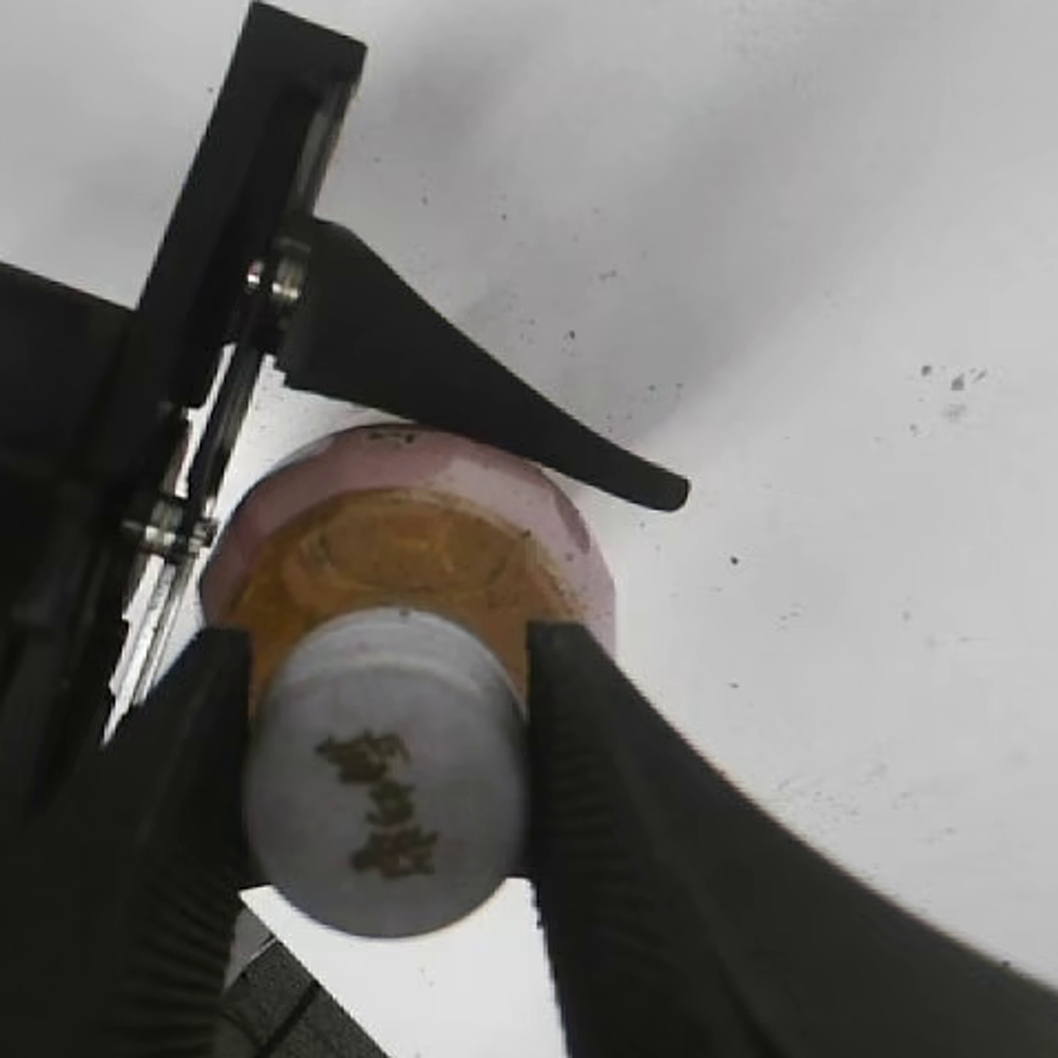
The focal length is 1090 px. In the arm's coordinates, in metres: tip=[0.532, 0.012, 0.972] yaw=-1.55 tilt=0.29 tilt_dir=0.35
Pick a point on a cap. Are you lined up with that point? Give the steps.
Cap: at (384, 795)
Where the gripper would land: (394, 713)
Error right in the image: about 0.001 m
Error up in the image: about -0.003 m
Image right, in the arm's axes = (cos(yaw), sin(yaw)) = (cos(-1.55), sin(-1.55)) = (0.021, -1.000)
Image up, in the arm's axes = (-sin(yaw), cos(yaw)) = (1.000, 0.021)
Move = error right * image right + error up * image up = 0.001 * (0.021, -1.000) + (-0.003) * (1.000, 0.021) = (-0.003, -0.001) m
Goal = tip + move = (0.532, 0.012) + (-0.003, -0.001) = (0.529, 0.011) m
Length of the move = sqrt((-0.003)^2 + (-0.001)^2) = 0.003 m
Lined up (within 0.02 m)? 0.003 < 0.02, so yes
